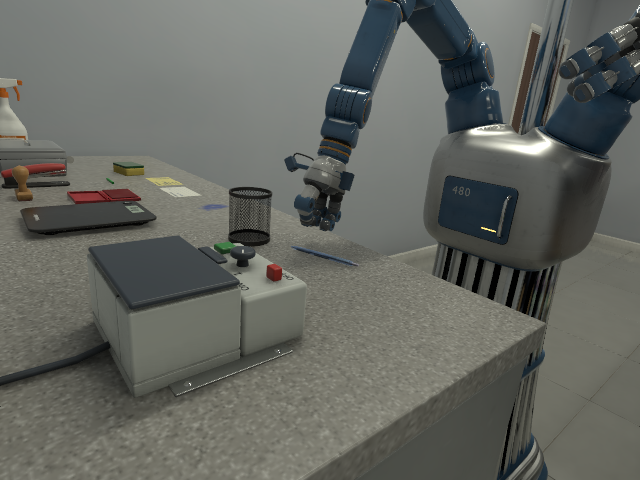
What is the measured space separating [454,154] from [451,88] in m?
0.212

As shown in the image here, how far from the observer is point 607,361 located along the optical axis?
2164 mm

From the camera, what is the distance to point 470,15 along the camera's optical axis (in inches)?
117.51

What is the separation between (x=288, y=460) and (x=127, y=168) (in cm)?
121.8

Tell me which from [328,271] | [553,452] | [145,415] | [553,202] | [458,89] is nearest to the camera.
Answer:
[145,415]

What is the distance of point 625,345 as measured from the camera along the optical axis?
2346mm

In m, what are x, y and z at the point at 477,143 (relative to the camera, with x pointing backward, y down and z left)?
(-0.934, -0.226, -0.369)

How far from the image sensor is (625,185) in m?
4.265

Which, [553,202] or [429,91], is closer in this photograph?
[553,202]

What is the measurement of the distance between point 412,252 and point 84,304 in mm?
3076

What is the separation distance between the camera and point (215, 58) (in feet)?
6.189

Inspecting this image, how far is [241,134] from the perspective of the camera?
208.4 centimetres

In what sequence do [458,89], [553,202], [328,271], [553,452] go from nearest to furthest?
[328,271], [553,202], [458,89], [553,452]

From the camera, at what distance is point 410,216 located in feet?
10.620

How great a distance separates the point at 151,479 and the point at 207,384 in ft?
0.333

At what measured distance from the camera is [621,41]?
0.419 meters

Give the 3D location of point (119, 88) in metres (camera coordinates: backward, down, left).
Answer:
(-1.671, -0.634, 0.840)

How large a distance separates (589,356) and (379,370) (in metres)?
2.331

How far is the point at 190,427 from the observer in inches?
12.84

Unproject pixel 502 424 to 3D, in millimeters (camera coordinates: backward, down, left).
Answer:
(-559, 258, -255)

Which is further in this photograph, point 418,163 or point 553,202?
point 418,163

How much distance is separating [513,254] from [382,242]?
221.2 centimetres

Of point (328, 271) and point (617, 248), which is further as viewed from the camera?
point (617, 248)
